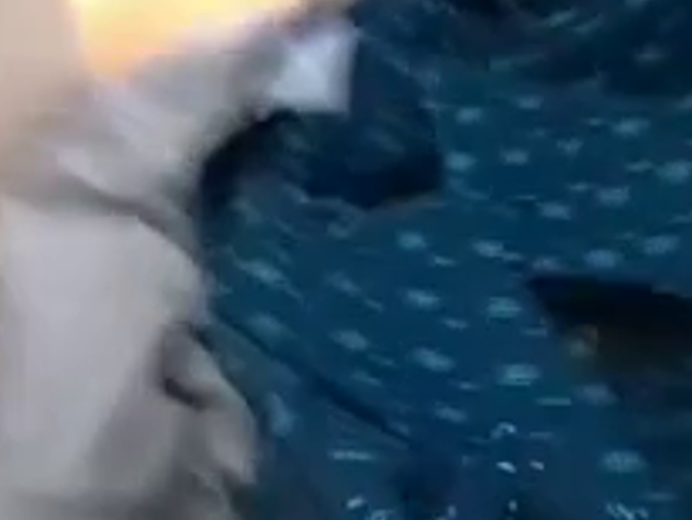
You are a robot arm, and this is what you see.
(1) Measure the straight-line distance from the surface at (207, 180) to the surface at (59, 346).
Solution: 8.0 centimetres.
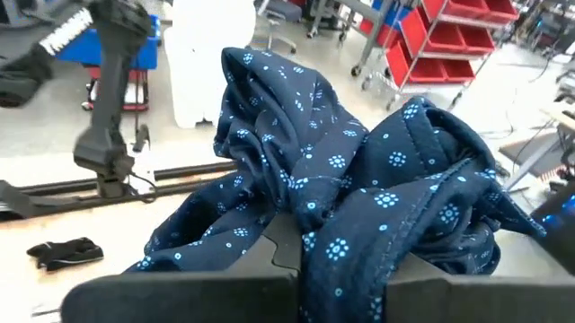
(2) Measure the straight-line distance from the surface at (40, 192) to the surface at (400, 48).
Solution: 303.2 centimetres.
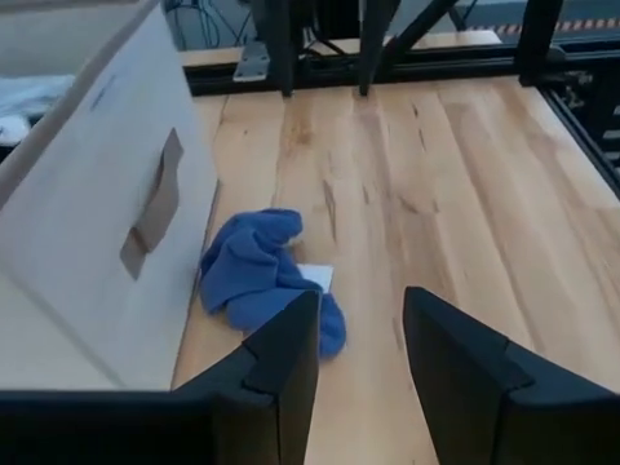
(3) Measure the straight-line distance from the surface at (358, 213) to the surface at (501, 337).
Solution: 39.2 centimetres.
